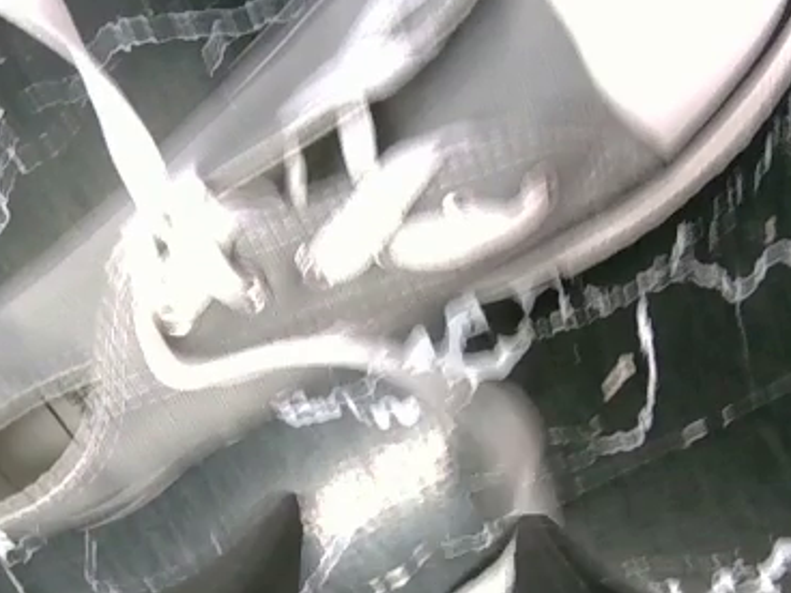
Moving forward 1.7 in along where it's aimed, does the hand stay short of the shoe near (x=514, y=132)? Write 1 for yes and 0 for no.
1
